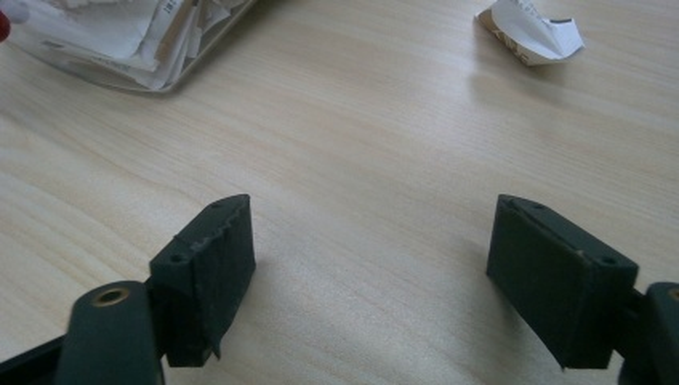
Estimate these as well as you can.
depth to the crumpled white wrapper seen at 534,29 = 0.144 meters
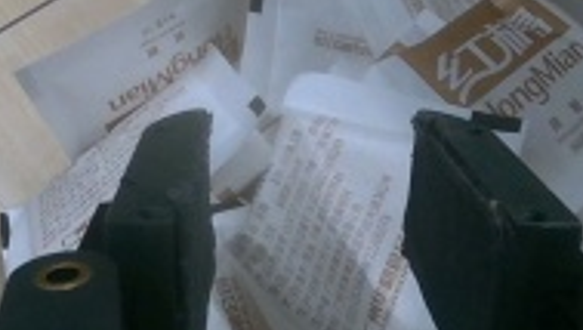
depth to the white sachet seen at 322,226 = 0.128 meters
